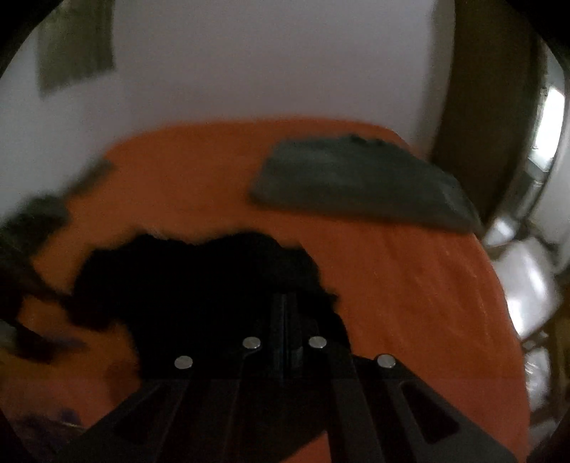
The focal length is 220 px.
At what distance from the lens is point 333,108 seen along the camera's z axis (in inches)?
37.85

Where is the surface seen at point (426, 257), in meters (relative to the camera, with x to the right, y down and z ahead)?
(0.263, 0.034, 0.342)

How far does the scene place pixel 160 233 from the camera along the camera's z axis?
1.219ft

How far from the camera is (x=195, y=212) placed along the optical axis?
16.38 inches

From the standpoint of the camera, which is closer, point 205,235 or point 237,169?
point 205,235

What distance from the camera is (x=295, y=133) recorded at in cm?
71.1

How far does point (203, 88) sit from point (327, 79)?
24.35 inches

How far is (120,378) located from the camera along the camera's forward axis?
0.186m

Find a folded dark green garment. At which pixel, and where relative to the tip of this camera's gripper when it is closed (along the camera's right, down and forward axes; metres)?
(357,181), offset (0.148, -0.154, 0.292)

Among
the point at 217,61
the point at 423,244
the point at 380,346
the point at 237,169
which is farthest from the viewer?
the point at 217,61

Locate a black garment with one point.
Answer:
(199,285)

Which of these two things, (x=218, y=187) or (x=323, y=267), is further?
(x=218, y=187)

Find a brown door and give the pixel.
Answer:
(487, 107)

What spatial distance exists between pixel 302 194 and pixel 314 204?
3.0cm

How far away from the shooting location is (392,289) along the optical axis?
0.302 meters

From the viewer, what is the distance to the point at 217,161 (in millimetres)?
561

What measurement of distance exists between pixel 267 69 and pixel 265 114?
0.802 feet

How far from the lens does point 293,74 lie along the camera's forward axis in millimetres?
835

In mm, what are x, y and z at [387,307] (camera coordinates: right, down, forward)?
(150, 99, 281)

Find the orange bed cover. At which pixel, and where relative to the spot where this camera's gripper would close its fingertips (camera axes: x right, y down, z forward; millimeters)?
(392, 285), offset (167, 35, 177)

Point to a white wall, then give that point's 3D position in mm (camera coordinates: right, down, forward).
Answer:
(267, 64), at (-80, -832, 798)
